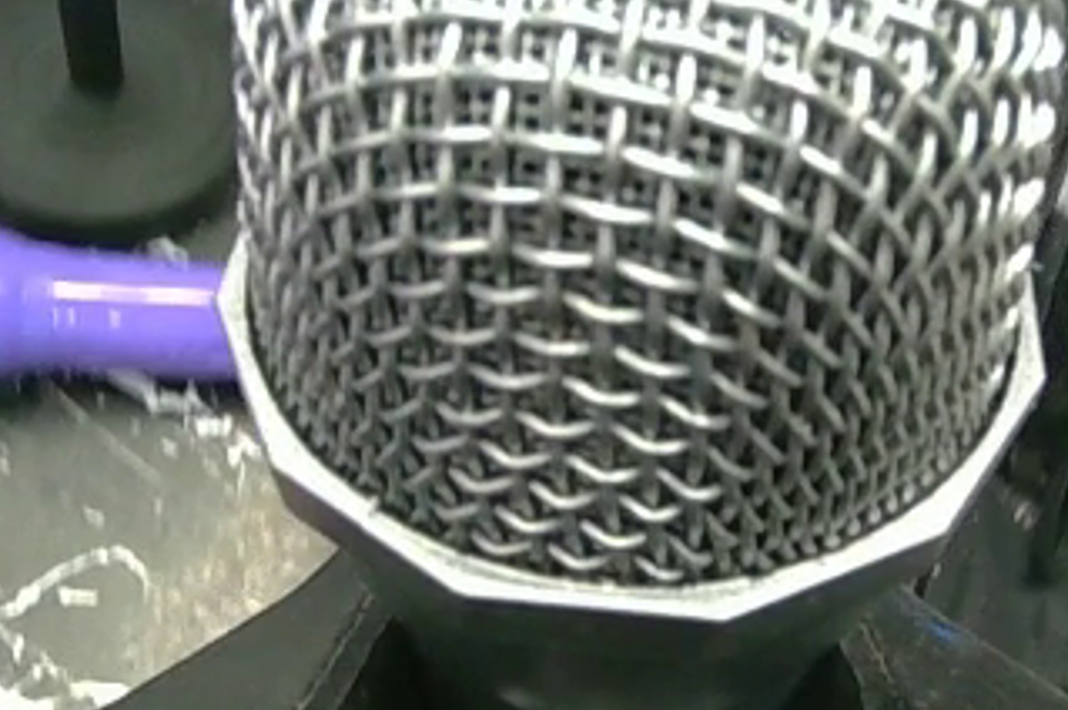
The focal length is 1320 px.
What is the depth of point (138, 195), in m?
0.42
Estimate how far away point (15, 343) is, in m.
0.37
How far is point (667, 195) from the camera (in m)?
0.06
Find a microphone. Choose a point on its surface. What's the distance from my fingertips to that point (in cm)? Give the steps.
Where the fingertips would meet: pixel (615, 519), depth ≈ 14.9 cm
Microphone: pixel (651, 21), depth ≈ 6.2 cm
Ahead = object depth − fingertip depth = 6.2 − 14.9 = -8.7 cm
Right of the fingertips ≈ 0.3 cm
Down from the fingertips ≈ -3.4 cm
Distance = √(ahead² + right² + down²) = √((-8.7)² + 0.3² + (-3.4)²) = 9.3 cm
